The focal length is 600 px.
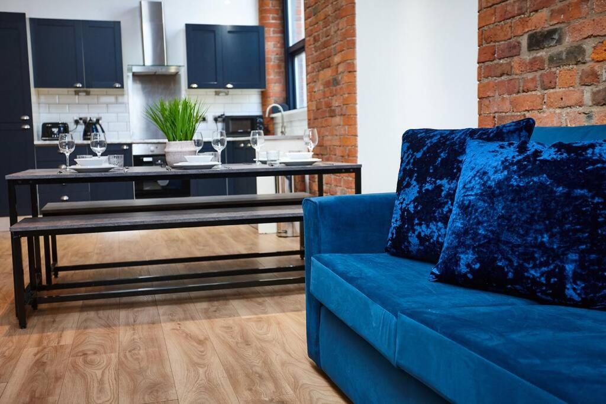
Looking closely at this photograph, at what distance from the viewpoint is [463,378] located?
46.5 inches

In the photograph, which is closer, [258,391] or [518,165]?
[518,165]

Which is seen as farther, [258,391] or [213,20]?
[213,20]

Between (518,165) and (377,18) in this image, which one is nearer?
(518,165)

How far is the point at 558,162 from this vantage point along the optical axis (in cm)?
151

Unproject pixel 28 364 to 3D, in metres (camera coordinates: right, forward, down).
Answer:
(-1.07, 2.35, 0.64)

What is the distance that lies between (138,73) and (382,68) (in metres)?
3.45

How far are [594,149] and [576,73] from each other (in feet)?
3.39

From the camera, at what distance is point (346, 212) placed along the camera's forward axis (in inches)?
85.4

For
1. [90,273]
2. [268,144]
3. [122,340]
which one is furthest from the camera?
[268,144]

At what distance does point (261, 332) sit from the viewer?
2.69 m

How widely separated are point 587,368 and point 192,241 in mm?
4230

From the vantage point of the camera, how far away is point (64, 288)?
129 inches

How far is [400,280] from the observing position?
67.7 inches

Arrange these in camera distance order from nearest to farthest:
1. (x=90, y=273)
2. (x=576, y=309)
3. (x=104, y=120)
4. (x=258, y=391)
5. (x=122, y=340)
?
(x=576, y=309) < (x=258, y=391) < (x=122, y=340) < (x=90, y=273) < (x=104, y=120)

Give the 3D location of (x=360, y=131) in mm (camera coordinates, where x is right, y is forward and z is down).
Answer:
(419, 4414, -521)

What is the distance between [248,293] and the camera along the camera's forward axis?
3.38 meters

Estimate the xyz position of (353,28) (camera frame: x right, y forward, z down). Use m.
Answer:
(0.36, 4.33, -1.25)

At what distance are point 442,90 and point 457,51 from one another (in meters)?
0.29

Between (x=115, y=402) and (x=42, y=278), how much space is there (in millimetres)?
2078

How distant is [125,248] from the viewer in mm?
4793

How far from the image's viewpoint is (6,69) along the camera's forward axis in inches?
231

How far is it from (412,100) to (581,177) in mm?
3062
